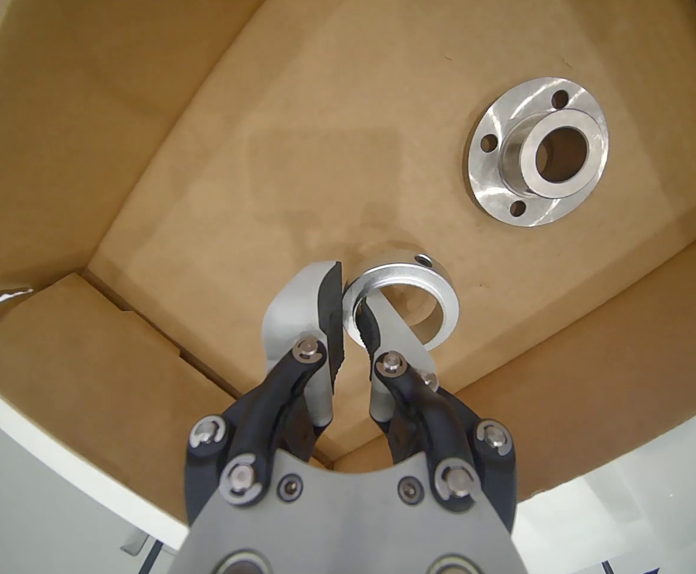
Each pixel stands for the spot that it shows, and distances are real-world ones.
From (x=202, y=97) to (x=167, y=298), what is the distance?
4.12 inches

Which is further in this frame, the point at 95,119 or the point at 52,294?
the point at 52,294

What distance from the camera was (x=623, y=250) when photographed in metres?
0.126

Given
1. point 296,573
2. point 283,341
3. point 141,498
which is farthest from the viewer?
point 141,498

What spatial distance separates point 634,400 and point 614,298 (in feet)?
0.178

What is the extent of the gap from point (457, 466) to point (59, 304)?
19.2 centimetres

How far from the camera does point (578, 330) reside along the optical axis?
0.453 ft

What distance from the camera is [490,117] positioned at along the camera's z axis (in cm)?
10.7

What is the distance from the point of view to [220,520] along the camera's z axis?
2.04 inches

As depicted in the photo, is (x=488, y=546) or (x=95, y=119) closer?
(x=488, y=546)

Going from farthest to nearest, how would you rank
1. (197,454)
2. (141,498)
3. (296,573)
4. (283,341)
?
(141,498)
(283,341)
(197,454)
(296,573)

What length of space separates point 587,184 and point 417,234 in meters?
0.065

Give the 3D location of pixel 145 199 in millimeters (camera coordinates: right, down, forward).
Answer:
(-101, -44, 139)

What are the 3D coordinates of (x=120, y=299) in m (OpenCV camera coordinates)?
(-0.133, 0.007, 0.162)

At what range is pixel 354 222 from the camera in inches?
5.28

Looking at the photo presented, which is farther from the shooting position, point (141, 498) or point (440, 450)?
point (141, 498)

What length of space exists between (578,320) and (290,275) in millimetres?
151

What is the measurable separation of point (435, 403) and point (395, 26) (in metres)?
0.134

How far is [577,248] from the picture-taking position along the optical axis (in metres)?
0.128

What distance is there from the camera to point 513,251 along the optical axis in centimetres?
13.2

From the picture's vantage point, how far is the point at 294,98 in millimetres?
117

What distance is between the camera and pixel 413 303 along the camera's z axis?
5.76 inches

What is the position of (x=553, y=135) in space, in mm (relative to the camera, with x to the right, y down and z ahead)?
(80, -59, 106)
